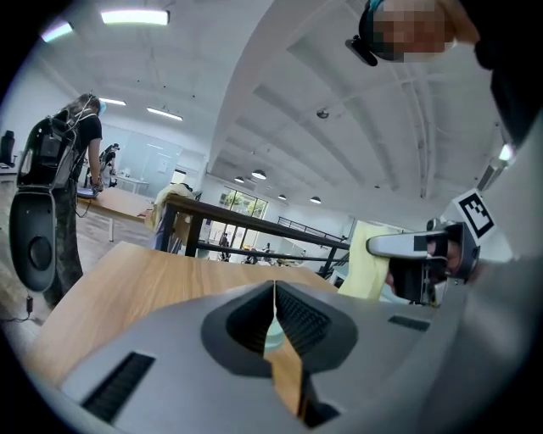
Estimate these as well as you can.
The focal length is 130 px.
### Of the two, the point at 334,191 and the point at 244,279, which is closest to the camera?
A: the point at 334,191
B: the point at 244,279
B

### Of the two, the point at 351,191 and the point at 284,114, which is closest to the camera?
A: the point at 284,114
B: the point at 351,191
A

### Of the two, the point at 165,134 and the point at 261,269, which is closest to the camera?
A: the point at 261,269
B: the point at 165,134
A

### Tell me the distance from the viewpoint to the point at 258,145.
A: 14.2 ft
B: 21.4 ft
A

